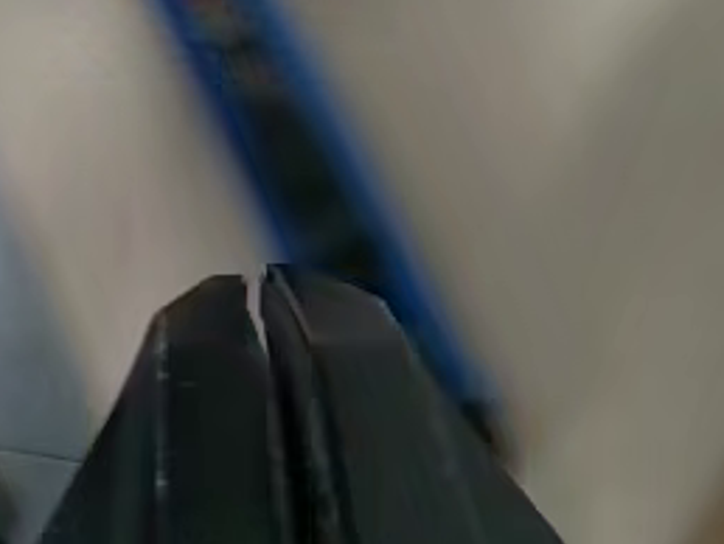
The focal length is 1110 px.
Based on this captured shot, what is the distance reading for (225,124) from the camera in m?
0.136

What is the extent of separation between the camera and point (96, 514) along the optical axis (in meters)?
0.064

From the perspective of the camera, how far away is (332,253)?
127 millimetres

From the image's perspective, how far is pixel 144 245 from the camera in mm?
147

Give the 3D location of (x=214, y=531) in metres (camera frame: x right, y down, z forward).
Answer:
(-0.008, 0.014, 0.062)

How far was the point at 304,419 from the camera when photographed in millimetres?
70

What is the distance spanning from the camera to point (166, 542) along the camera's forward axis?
0.198 feet

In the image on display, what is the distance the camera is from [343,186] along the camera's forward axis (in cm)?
13.1

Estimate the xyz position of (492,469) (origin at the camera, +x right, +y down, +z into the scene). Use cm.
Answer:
(0.8, 1.2, 7.1)

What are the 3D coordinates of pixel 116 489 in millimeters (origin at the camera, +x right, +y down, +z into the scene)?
(-15, 13, 65)

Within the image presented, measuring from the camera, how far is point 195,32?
14.0cm

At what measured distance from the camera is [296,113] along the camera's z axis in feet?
0.444
